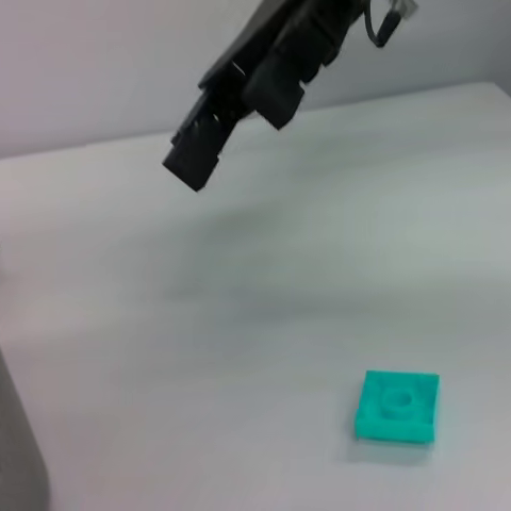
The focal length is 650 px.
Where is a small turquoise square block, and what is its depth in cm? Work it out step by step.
Position in the image: (398, 404)
Edges: (360, 403), (435, 409)
Size in the image = √((435 - 360)² + (409 - 403)²) = 75 px
Actual size ≈ 3.0 cm
Depth = focal length × actual size / size in the image = 650 × 3.0 / 75 = 26.0 cm
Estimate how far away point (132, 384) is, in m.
0.326
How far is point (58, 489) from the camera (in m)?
0.271
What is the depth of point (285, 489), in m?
0.250
